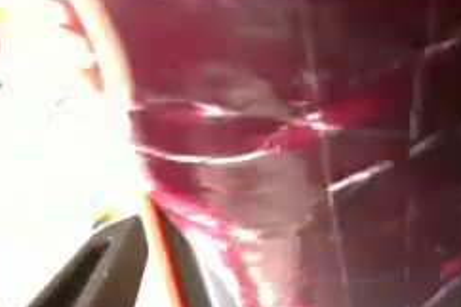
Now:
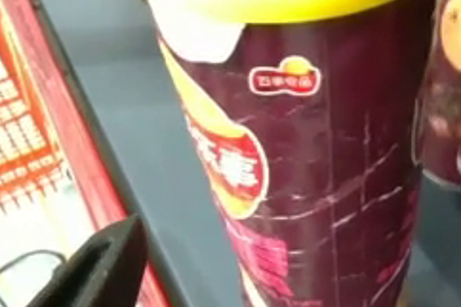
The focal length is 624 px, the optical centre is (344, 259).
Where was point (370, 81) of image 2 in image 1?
moved
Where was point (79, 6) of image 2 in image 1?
out of view
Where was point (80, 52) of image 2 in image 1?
out of view
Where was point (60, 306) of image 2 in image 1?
on the gripper
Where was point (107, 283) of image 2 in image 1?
on the gripper
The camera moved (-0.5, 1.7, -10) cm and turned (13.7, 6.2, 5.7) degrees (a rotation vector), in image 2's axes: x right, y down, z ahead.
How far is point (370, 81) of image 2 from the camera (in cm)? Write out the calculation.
Match in image 1: it moved, so can't triangulate
Estimated depth ~ 13.0 cm
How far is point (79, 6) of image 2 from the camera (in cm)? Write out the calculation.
Match in image 1: out of view, so can't triangulate
Estimated depth ~ 48.7 cm
